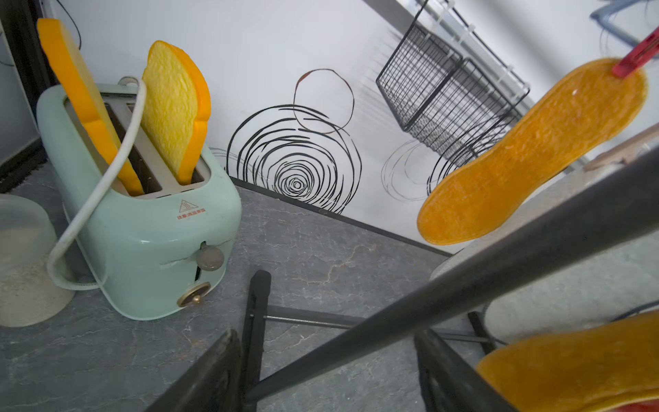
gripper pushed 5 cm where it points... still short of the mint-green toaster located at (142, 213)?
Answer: yes
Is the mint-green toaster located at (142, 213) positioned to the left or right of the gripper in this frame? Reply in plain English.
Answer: Hmm, left.
